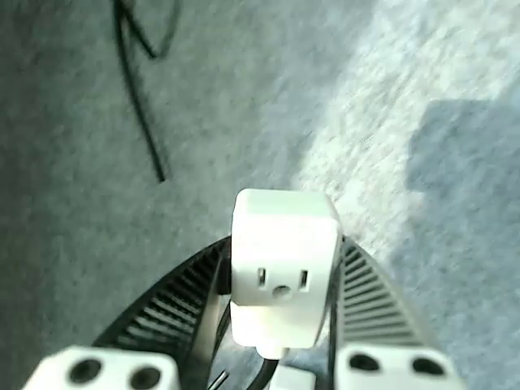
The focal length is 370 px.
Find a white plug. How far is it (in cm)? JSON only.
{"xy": [282, 308], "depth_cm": 11.9}
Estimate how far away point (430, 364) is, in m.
0.074
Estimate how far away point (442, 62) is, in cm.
18.5
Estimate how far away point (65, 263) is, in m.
0.317
